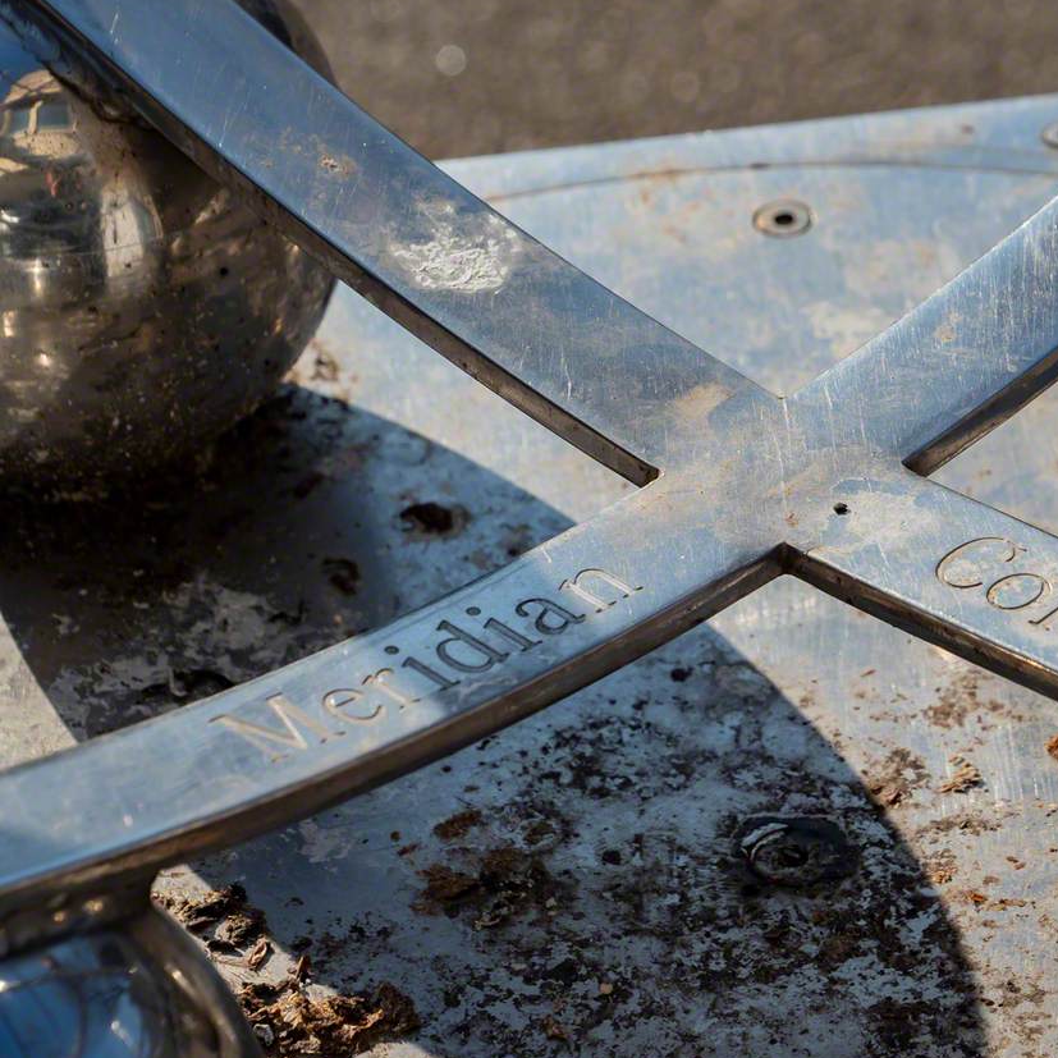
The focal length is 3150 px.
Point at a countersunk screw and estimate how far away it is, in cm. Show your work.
Pixel: (796, 851)
Edges: (736, 842), (857, 859)
Apparent size = sqrt((857 - 736)^2 + (859 - 842)^2) = 122 px
Physical size: about 2.0 cm
Distance from the camera = focal length * physical size / apparent size = 3150 * 2.0 / 122 = 51.6 cm
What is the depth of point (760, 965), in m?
0.496
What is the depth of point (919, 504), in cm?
47.5
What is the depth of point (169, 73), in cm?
51.7
